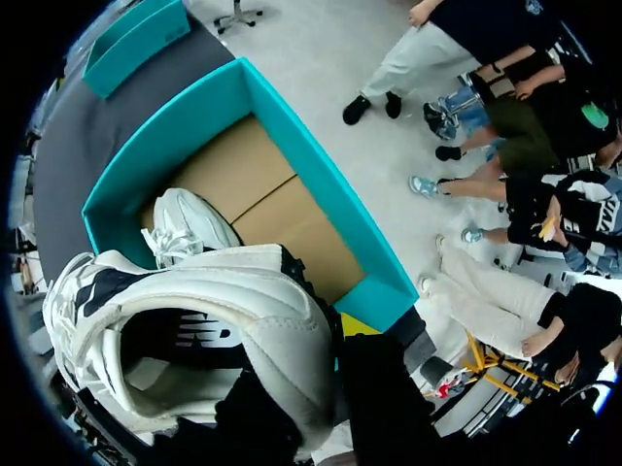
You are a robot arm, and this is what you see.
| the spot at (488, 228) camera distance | 58.1 inches |
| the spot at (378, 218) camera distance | 47.1 inches |
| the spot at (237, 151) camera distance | 11.3 inches |
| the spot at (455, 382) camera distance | 40.4 inches |
